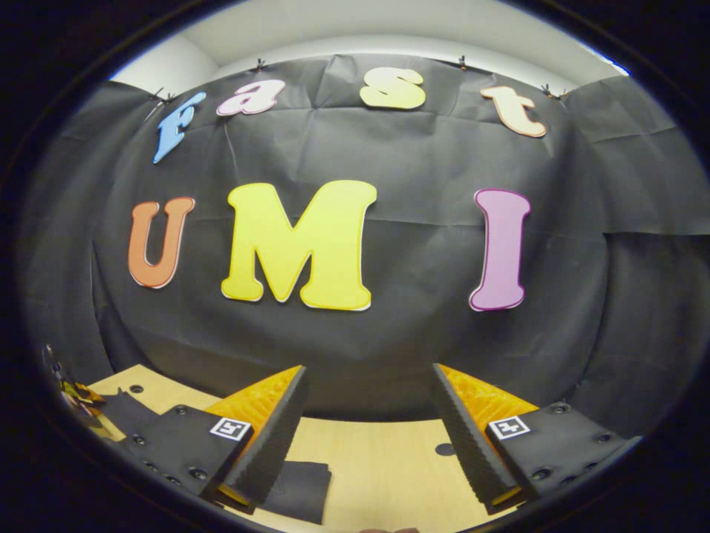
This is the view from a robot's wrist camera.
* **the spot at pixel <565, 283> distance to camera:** 19.5 inches
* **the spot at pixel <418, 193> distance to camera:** 21.3 inches
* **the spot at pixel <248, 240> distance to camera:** 21.8 inches
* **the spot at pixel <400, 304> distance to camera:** 20.7 inches
